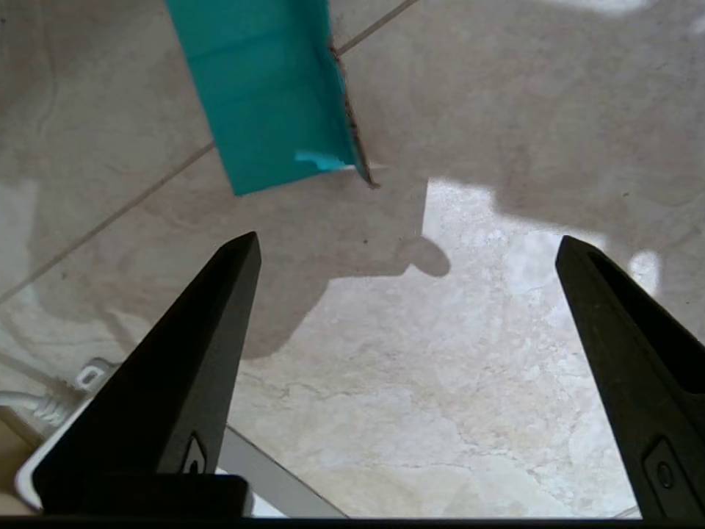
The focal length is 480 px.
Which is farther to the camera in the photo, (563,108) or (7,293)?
(7,293)

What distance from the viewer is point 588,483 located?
0.996 feet

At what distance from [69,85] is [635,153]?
0.28 metres

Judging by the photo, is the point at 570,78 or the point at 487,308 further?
the point at 487,308

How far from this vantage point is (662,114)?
23.2 cm

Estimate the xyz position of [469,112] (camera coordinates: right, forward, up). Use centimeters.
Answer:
(5.8, 23.4, 7.5)

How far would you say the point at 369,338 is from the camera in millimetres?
274

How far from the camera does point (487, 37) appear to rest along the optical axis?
22.4 cm

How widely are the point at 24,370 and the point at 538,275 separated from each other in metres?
0.30

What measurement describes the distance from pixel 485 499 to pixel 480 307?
13.9 cm

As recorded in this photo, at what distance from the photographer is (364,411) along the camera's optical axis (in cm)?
29.0

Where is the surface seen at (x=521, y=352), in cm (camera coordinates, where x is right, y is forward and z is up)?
(9.9, 27.5, -5.2)

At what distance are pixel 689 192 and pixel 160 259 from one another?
284mm

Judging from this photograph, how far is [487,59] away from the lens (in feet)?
0.74

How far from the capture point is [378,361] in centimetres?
27.9

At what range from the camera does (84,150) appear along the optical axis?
245 millimetres

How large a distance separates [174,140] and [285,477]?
0.21 m

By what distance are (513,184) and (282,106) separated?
4.85 inches

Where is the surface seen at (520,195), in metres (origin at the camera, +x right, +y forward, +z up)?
(0.088, 0.246, 0.036)

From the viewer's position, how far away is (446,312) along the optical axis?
0.27m

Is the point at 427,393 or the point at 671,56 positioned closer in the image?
the point at 671,56
